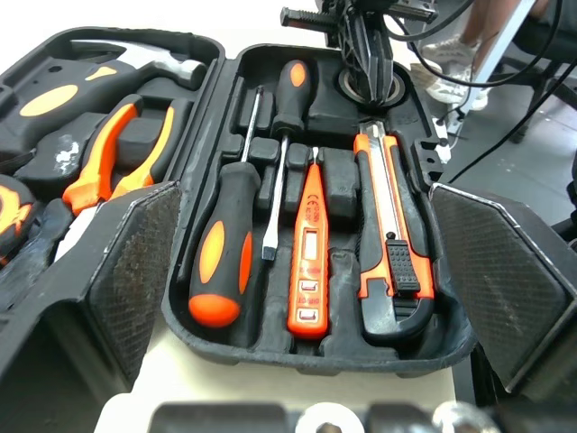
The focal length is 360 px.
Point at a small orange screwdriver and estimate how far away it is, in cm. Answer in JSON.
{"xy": [307, 322], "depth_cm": 16.4}
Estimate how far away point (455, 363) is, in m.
0.155
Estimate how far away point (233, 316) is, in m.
0.162
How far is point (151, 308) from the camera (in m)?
0.077
